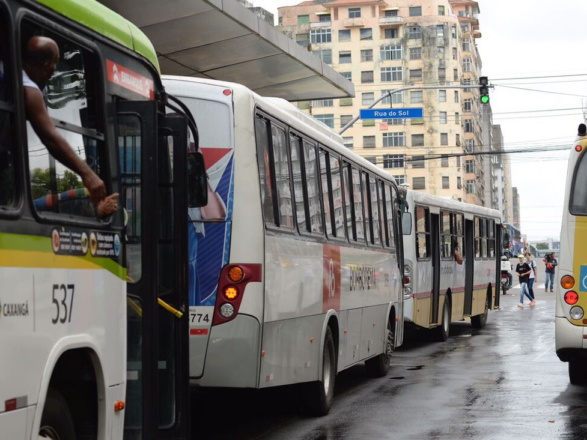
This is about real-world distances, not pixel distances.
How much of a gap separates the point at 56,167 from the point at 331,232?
6.39 meters

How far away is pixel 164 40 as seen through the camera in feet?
64.7

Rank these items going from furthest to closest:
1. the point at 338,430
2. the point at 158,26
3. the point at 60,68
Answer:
1. the point at 158,26
2. the point at 338,430
3. the point at 60,68

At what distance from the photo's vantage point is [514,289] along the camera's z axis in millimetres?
56528

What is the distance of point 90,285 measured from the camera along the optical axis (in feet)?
17.5

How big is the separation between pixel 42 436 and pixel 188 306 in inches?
79.5

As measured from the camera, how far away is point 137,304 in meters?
6.23

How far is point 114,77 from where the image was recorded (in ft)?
19.4

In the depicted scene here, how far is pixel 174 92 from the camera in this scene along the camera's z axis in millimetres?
8635

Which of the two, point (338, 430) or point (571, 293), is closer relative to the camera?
point (338, 430)

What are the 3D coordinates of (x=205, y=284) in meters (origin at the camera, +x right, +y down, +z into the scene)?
(-0.71, 0.52, 8.18)

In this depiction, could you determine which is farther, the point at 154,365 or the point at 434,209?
the point at 434,209

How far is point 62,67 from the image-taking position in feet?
17.3

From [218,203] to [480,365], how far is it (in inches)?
343

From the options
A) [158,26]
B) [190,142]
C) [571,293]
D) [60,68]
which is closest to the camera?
[60,68]

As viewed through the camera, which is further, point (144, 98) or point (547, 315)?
point (547, 315)

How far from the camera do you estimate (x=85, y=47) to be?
18.1ft

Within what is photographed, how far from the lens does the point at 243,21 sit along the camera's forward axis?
1900 centimetres

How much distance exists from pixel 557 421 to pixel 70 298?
6.52 m

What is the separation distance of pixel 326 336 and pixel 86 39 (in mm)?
5905

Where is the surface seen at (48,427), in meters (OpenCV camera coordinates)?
(-1.20, 1.01, 4.94)

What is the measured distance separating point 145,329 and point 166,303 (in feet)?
1.42

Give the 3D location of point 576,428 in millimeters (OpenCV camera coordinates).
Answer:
(2709, 1996, 9744)
